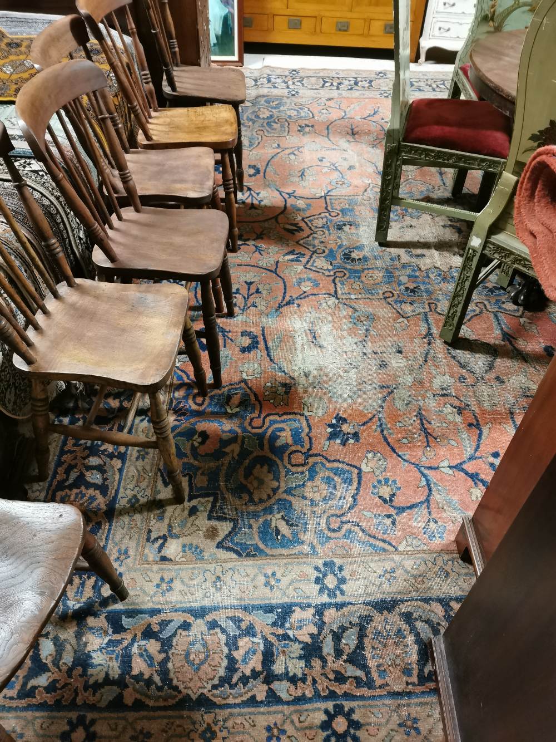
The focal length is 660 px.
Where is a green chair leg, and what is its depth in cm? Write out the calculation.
Pixel: (462, 291)
Opposite edges: (448, 343), (478, 237)
Size in pixels = √((478 - 448)² + (343 - 237)²) = 110 px
Physical size ≈ 35.0 cm
Depth = focal length × physical size / size in pixels = 660 × 35.0 / 110 = 210.0 cm
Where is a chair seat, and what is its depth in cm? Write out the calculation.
Pixel: (110, 334)
Opposite edges: (13, 355), (184, 321)
Size in pixels = √((184 - 13)² + (355 - 321)²) = 174 px
Physical size ≈ 41.5 cm
Depth = focal length × physical size / size in pixels = 660 × 41.5 / 174 = 157.4 cm
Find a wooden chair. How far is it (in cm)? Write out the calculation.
Pixel: (137, 222)
Opposite edges: (30, 80), (220, 383)
Size in pixels = √((220 - 30)² + (383 - 80)²) = 358 px
Physical size ≈ 94.9 cm
Depth = focal length × physical size / size in pixels = 660 × 94.9 / 358 = 175.0 cm
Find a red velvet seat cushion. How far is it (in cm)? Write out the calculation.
Pixel: (459, 126)
Opposite edges: (407, 118), (510, 134)
Size in pixels = √((510 - 407)² + (134 - 118)²) = 104 px
Physical size ≈ 36.6 cm
Depth = focal length × physical size / size in pixels = 660 × 36.6 / 104 = 232.3 cm
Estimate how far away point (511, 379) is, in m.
2.11
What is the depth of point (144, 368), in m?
1.50
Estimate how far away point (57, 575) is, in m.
1.22
